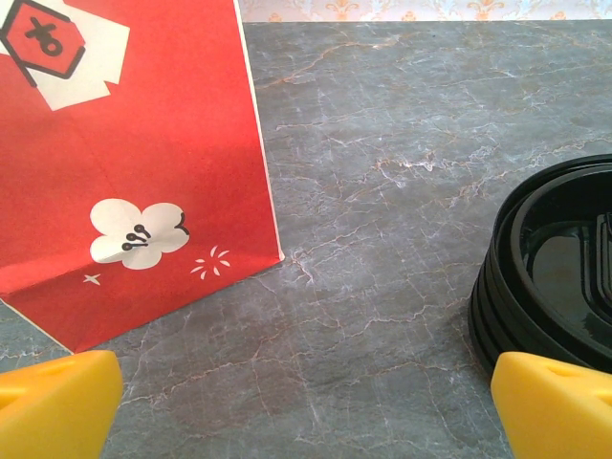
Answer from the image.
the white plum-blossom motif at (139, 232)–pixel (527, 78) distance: 314 millimetres.
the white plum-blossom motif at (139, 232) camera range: 141 millimetres.
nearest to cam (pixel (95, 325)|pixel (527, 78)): Pixel (95, 325).
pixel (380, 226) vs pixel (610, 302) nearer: Pixel (610, 302).
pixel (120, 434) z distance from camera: 153 millimetres.
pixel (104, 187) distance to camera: 124 millimetres.
